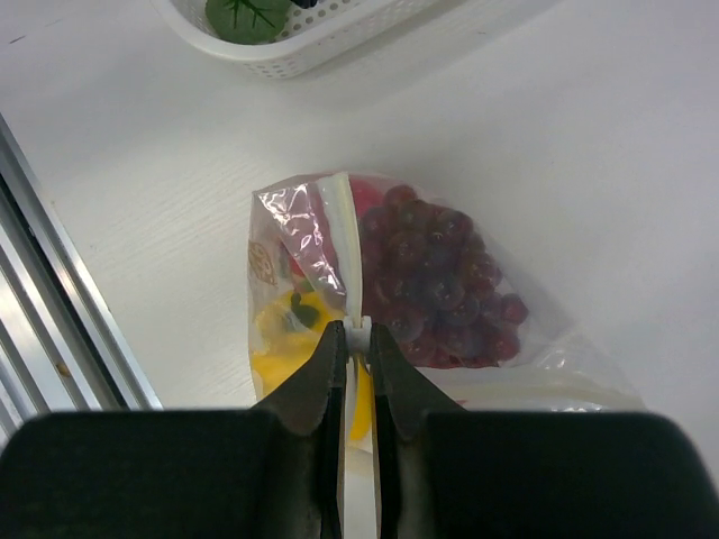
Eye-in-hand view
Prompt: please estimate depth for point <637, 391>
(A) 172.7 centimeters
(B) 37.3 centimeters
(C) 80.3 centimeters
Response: (B) 37.3 centimeters

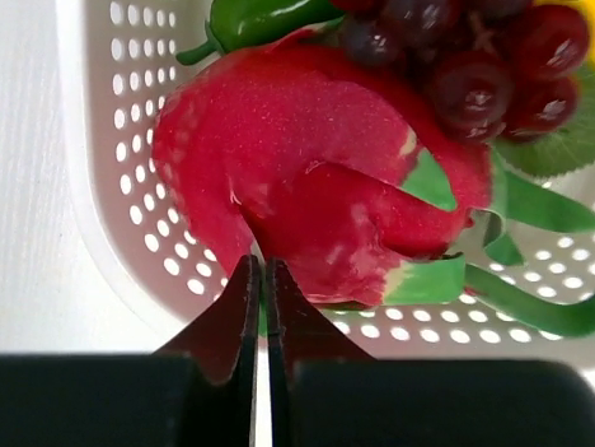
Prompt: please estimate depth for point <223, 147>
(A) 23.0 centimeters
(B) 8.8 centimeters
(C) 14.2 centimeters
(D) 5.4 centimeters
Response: (C) 14.2 centimeters

